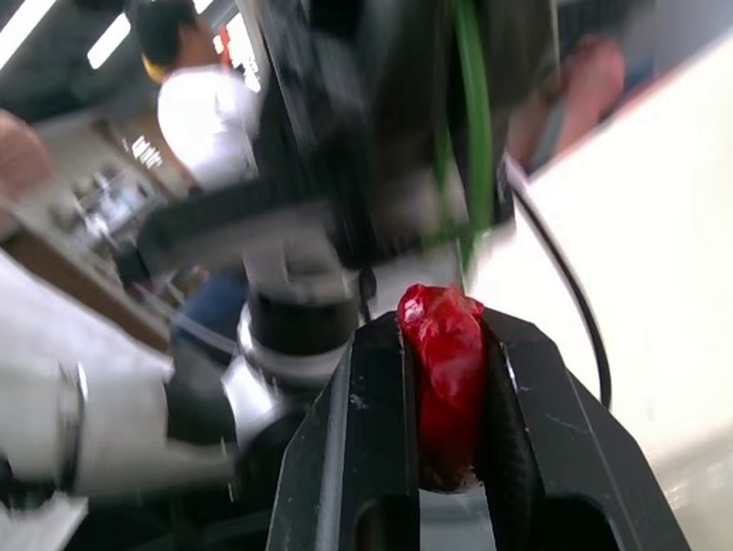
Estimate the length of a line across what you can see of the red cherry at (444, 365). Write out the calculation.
Physical size ≈ 2.9 cm
Edges: (439, 286), (452, 490)
Size in the image = √((452 - 439)² + (490 - 286)²) = 204 px
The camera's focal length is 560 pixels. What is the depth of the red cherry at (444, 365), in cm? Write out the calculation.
Depth = focal length · physical size / size in the image = 560 · 2.9 / 204 = 8.0 cm
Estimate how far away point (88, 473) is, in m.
0.259
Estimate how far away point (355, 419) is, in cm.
6.3
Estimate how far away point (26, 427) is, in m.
0.241
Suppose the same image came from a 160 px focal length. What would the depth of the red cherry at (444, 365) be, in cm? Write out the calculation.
Depth = focal length · physical size / size in the image = 160 · 2.9 / 204 = 2.3 cm
